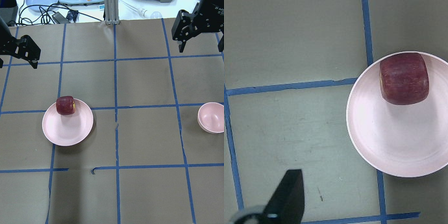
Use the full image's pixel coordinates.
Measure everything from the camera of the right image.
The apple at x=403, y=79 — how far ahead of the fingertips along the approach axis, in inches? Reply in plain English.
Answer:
The fingertips would come level with the apple at x=403, y=79 after a forward move of 10.2 inches.
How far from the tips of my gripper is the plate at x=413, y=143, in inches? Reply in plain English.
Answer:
The straight-line distance between the gripper tips and the plate at x=413, y=143 is 13.7 inches.
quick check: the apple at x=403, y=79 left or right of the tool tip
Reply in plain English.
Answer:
In the photo, the apple at x=403, y=79 is found to the right of the gripper.
